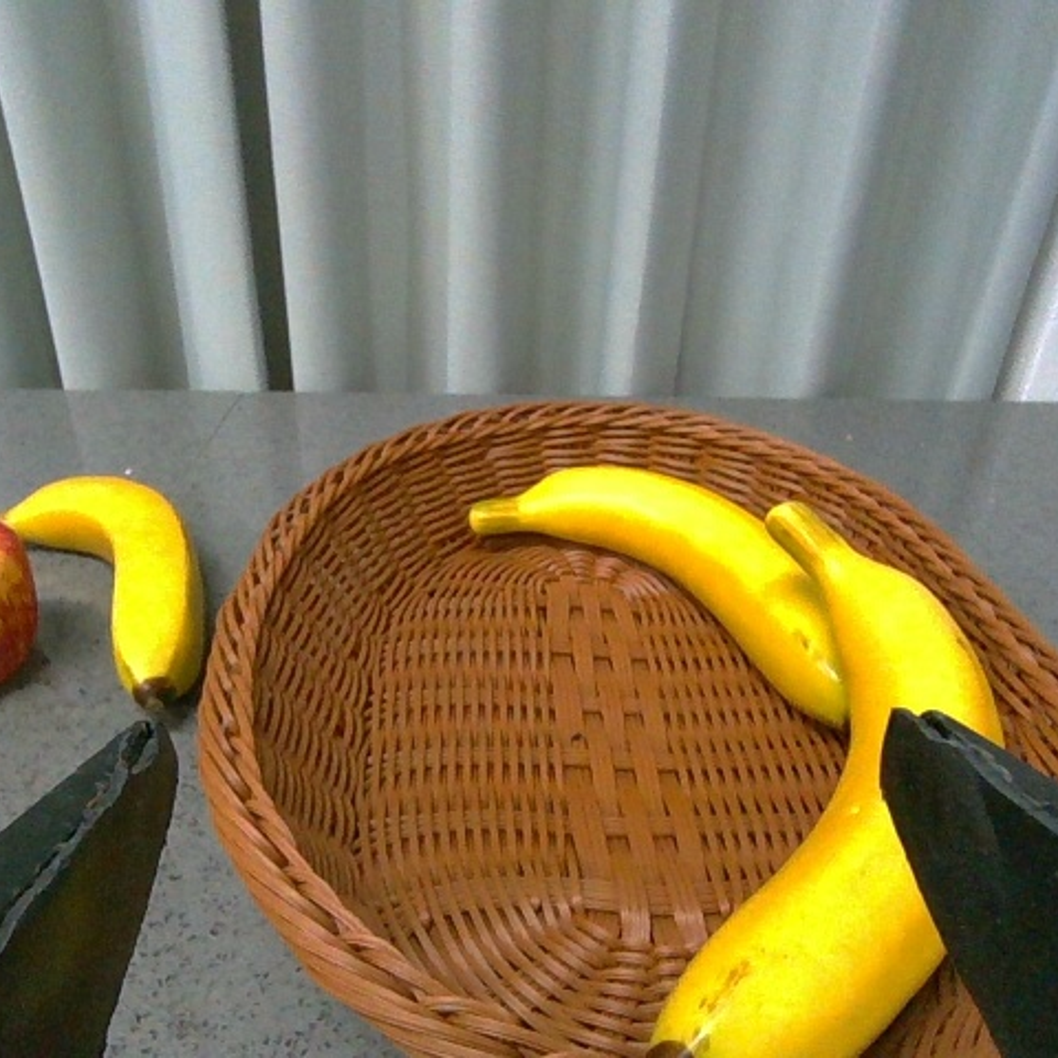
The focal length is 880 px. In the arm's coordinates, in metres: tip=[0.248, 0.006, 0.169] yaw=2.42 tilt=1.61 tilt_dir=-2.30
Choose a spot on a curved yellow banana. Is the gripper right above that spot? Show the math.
Curved yellow banana: at (829, 948)
Going straight down, the gripper lands: below the image
Offset right in the image ~ 0.077 m
Offset up in the image ~ 0.050 m
Image right, in the arm's axes = (cos(yaw), sin(yaw)) = (cos(2.42), sin(2.42)) = (-0.751, 0.661)
Image up, in the arm's axes = (-sin(yaw), cos(yaw)) = (-0.661, -0.751)
Move = offset right * image right + offset up * image up = 0.077 * (-0.751, 0.661) + 0.050 * (-0.661, -0.751) = (-0.091, 0.013) m
Target = tip + move = (0.248, 0.006) + (-0.091, 0.013) = (0.157, 0.019) m
Distance to move = sqrt((-0.091)**2 + 0.013**2) = 0.092 m
Lined up (within 0.02 m)? 0.092 >= 0.02, so no
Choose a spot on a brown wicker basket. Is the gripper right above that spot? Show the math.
Brown wicker basket: at (501, 772)
Going straight down, the gripper lands: below the image
Offset right in the image ~ 0.012 m
Offset up in the image ~ 0.149 m
Image right, in the arm's axes = (cos(yaw), sin(yaw)) = (cos(2.42), sin(2.42)) = (-0.751, 0.661)
Image up, in the arm's axes = (-sin(yaw), cos(yaw)) = (-0.661, -0.751)
Move = offset right * image right + offset up * image up = 0.012 * (-0.751, 0.661) + 0.149 * (-0.661, -0.751) = (-0.108, -0.104) m
Target = tip + move = (0.248, 0.006) + (-0.108, -0.104) = (0.140, -0.098) m
Distance to move = sqrt((-0.108)**2 + (-0.104)**2) = 0.150 m
Lined up (within 0.02 m)? 0.150 >= 0.02, so no
